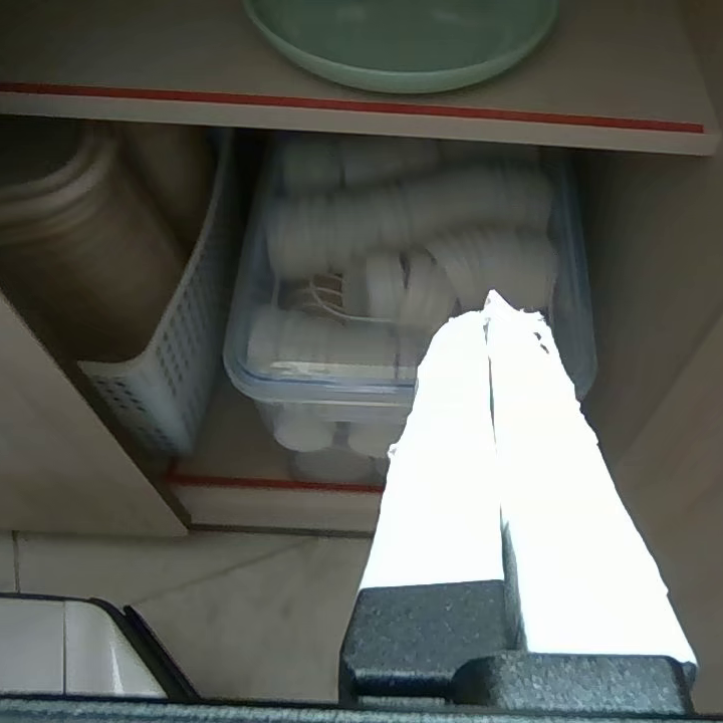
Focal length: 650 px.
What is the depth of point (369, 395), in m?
0.491
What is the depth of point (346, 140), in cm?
67.0
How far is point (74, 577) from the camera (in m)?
0.698
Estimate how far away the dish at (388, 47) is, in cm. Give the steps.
Actual span ≈ 15.7 cm
Edges: (273, 47), (537, 47)
Apparent span = 537 − 273 = 264 px
Distance = focal length × actual span / apparent span = 650 × 15.7 / 264 = 38.7 cm
